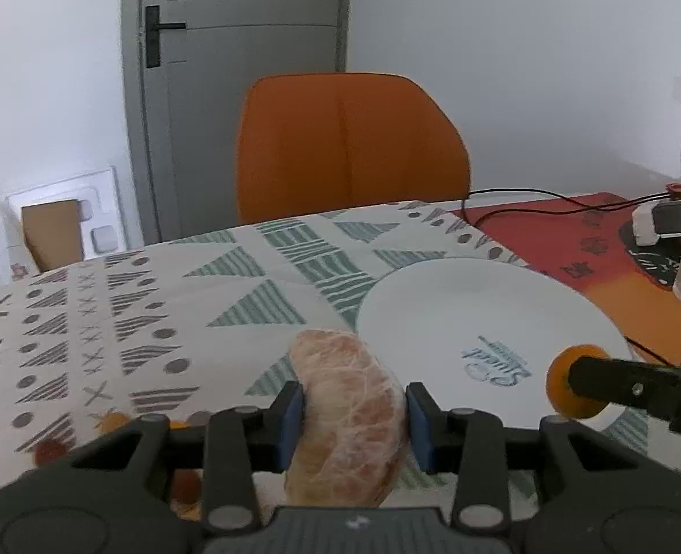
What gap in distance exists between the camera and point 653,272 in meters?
0.457

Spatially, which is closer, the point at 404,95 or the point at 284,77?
the point at 284,77

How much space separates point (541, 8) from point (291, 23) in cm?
101.2

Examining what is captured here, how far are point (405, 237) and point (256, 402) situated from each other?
27.6 centimetres

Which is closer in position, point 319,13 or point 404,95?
point 404,95

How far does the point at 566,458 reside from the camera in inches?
2.81

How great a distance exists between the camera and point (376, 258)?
0.436m

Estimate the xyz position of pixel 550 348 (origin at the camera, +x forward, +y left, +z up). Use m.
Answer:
(0.306, -0.166, -0.056)

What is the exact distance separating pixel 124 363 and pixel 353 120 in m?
0.650

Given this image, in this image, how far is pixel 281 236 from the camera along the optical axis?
1.557ft

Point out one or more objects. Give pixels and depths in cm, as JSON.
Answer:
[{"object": "white plate", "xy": [447, 309], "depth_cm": 34.2}, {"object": "peeled pomelo segment", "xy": [346, 413], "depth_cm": 12.6}, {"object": "charger", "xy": [659, 220], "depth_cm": 49.6}, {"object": "orange chair", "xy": [343, 142], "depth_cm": 79.0}]

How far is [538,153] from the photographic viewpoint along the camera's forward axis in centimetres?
93.2

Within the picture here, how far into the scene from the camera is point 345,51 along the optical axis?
1599 mm

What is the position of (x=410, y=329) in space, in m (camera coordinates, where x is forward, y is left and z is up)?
(0.316, -0.052, -0.039)

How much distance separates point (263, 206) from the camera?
67.0cm

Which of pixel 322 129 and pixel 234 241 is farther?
pixel 322 129

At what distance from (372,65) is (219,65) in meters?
0.572

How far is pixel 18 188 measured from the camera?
1.249 metres
